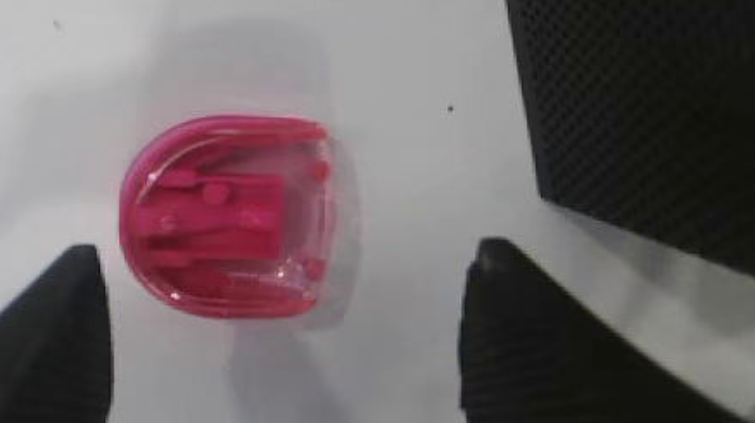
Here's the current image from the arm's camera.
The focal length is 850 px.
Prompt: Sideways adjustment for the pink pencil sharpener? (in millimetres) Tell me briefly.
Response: 10mm to the left, roughly.

